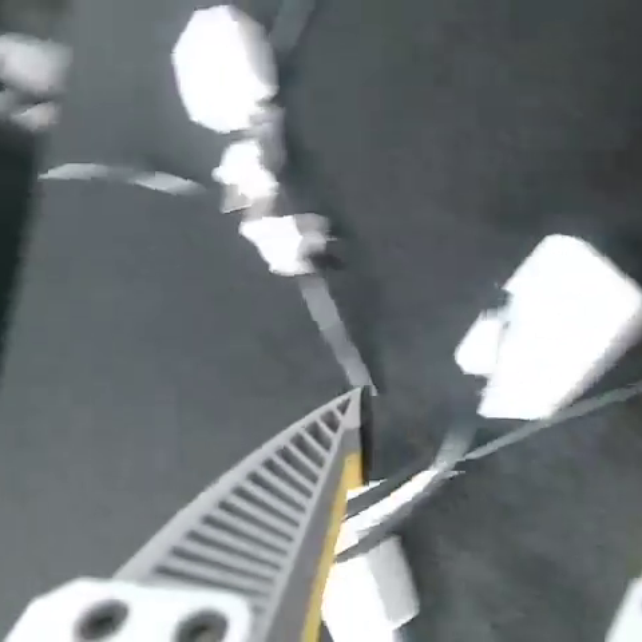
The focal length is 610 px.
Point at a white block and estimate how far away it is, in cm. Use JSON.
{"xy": [561, 328], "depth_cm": 18.6}
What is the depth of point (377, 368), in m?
0.243
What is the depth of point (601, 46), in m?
0.203
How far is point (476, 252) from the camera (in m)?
0.222
